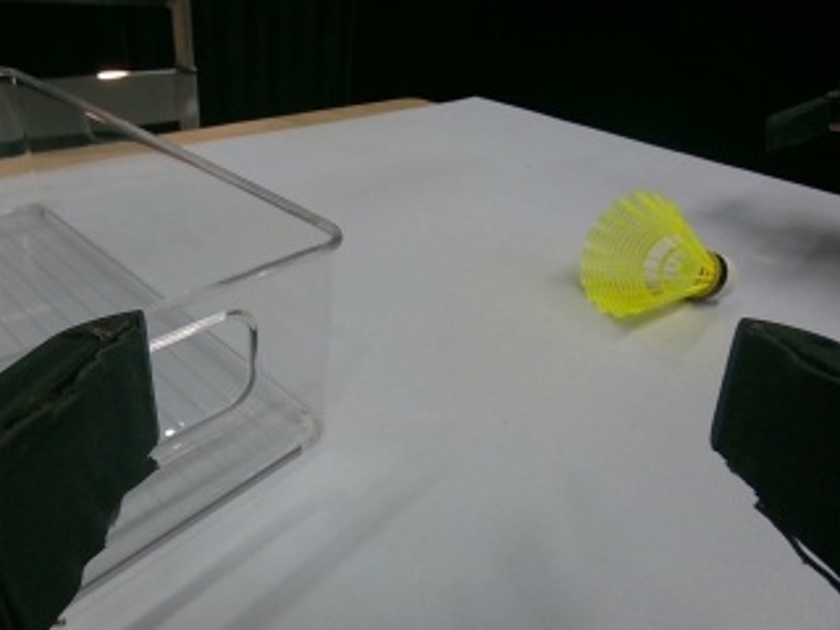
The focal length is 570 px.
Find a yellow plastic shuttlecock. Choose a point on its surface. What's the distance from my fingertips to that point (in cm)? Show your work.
Where the fingertips would meet: at (429, 353), depth ≈ 11.4 cm
Yellow plastic shuttlecock: at (649, 266), depth ≈ 29.2 cm
Forward = object depth − fingertip depth = 29.2 − 11.4 = 17.8 cm
Right of the fingertips ≈ 12.8 cm
Down from the fingertips ≈ -3.3 cm
Distance = √(forward² + right² + down²) = √(17.8² + 12.8² + (-3.3)²) = 22.2 cm
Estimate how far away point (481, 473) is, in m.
0.20
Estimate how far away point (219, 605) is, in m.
0.15
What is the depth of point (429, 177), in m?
0.45
